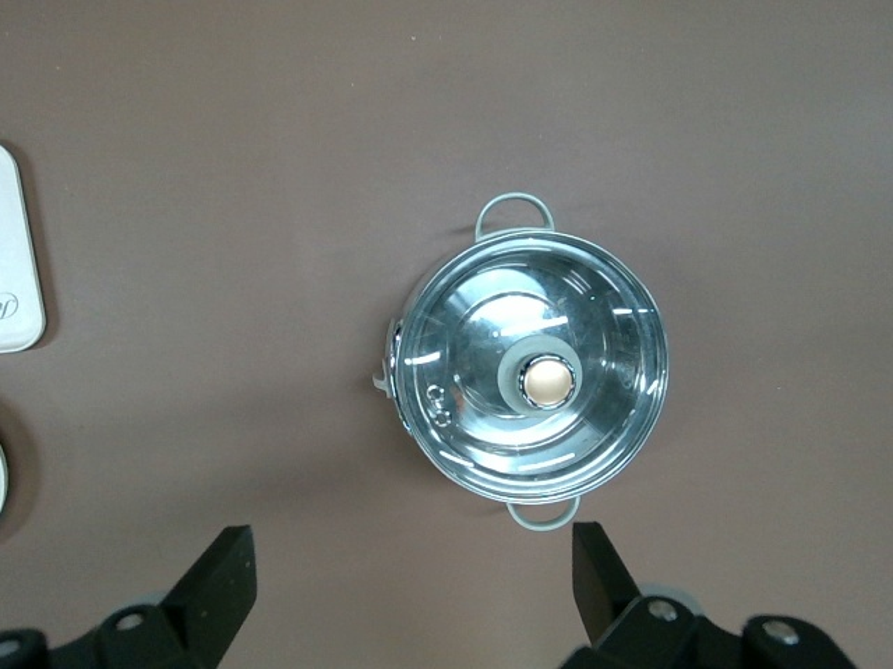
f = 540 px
- is the pot thinner than 5 inches across
A: Yes B: No
- B
